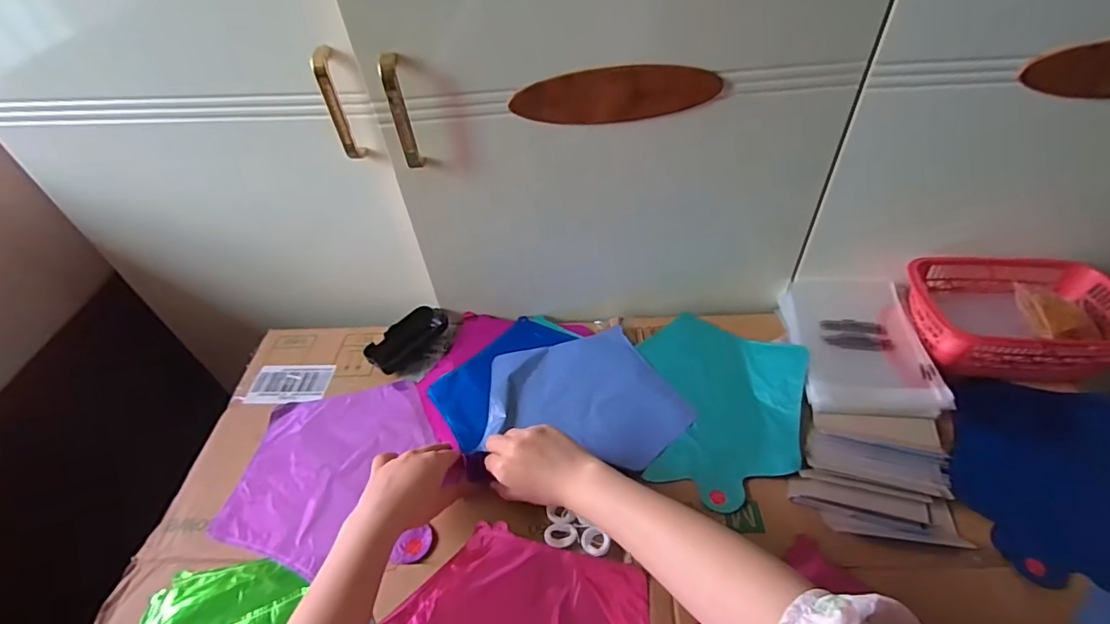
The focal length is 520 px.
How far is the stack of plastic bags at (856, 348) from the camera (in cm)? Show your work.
Opposite edges: (781, 294), (952, 407)
Physical span ≈ 23.5 cm
Apparent span = sqrt((952 - 781)^2 + (407 - 294)^2) = 205 px
Depth = focal length * physical span / apparent span = 520 * 23.5 / 205 = 59.6 cm
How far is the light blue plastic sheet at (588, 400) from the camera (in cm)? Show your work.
Opposite edges: (488, 413), (694, 413)
Physical span ≈ 23.6 cm
Apparent span = 694 - 488 = 206 px
Depth = focal length * physical span / apparent span = 520 * 23.6 / 206 = 59.6 cm
